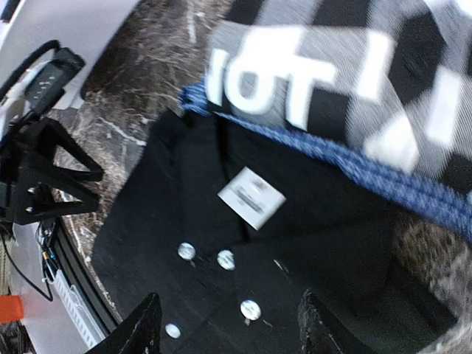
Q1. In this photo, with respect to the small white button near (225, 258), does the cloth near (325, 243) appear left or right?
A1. right

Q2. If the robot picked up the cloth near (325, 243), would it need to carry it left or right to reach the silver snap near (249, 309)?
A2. left

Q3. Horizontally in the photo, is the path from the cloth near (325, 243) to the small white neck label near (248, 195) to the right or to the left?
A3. left

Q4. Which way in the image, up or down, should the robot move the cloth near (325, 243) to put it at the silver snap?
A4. down

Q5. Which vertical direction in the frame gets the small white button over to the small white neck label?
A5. up

